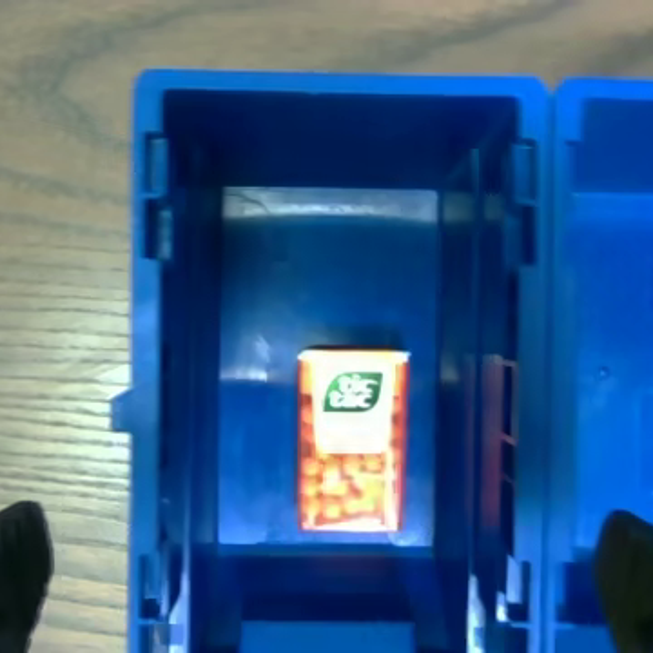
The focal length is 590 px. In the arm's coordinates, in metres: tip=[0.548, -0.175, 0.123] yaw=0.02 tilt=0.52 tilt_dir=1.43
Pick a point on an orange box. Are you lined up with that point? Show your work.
Orange box: pixel (352, 380)
Spot straight below the gripper: (303, 457)
Gap right in the image: about 0.014 m
Gap up in the image: about 0.024 m
Image right, in the arm's axes = (cos(yaw), sin(yaw)) = (cos(0.02), sin(0.02)) = (1.000, 0.020)
Image up, in the arm's axes = (-sin(yaw), cos(yaw)) = (-0.020, 1.000)
Move = gap right * image right + gap up * image up = 0.014 * (1.000, 0.020) + 0.024 * (-0.020, 1.000) = (0.014, 0.024) m
Goal = tip + move = (0.548, -0.175) + (0.014, 0.024) = (0.562, -0.151) m
Length of the move = sqrt(0.014^2 + 0.024^2) = 0.028 m
Lined up (within 0.02 m)? 0.028 >= 0.02, so no
